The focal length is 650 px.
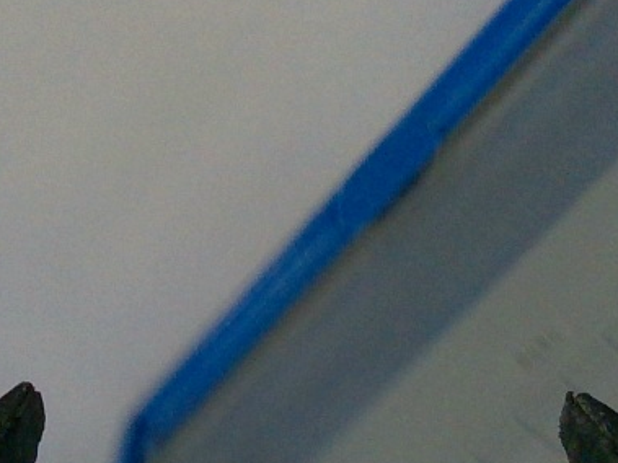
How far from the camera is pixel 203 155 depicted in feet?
1.493

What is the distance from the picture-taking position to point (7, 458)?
0.264 ft

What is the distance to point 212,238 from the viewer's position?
47.6cm

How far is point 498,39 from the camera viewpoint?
16.43 inches

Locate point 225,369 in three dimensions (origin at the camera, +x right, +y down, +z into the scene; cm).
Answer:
(-5.6, 9.2, 42.9)

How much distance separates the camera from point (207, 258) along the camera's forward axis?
0.480 metres

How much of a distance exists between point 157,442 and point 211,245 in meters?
0.146

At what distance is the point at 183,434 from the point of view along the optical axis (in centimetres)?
43.4

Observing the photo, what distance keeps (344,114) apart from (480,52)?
0.095 m

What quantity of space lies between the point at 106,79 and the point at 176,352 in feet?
0.694

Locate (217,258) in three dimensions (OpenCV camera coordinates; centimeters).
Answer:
(-6.8, 2.0, 48.1)

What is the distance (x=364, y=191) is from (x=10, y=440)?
337 millimetres

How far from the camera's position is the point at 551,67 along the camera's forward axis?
40.6 centimetres

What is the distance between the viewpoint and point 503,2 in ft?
1.497

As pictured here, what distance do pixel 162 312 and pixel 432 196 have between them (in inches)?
8.63

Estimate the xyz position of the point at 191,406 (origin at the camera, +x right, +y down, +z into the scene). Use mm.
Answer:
(-81, 120, 435)

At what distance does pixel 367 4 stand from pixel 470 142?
11.8cm

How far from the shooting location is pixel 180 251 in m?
0.475
